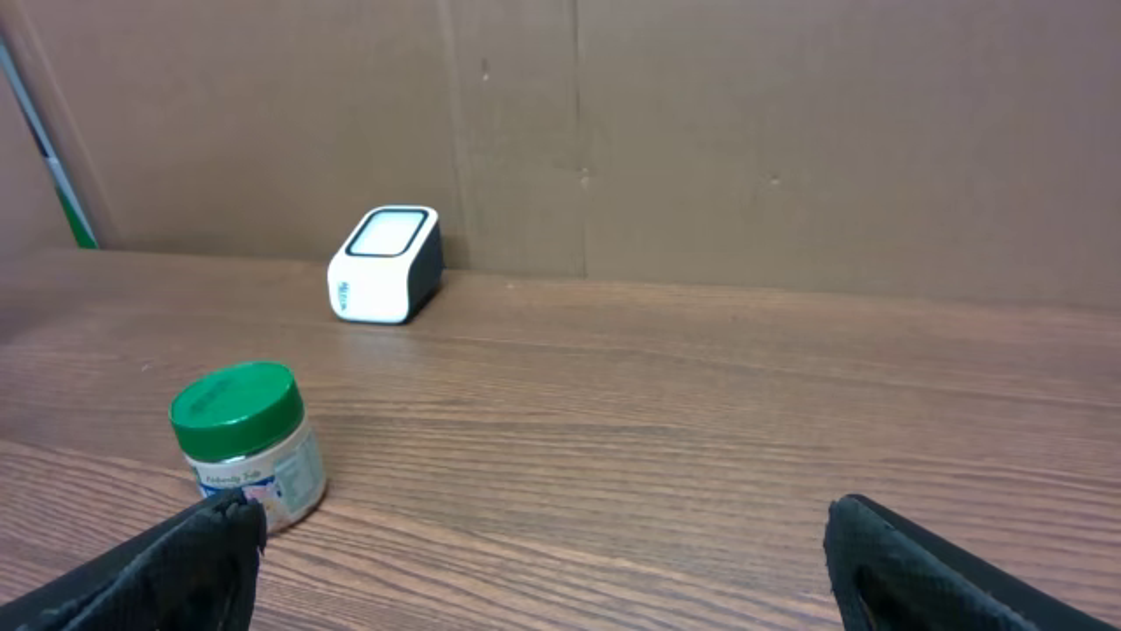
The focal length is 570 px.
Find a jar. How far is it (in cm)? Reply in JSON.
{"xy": [239, 423], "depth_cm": 29.8}
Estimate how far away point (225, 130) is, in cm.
73.1
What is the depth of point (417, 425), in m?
0.42
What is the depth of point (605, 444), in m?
0.39
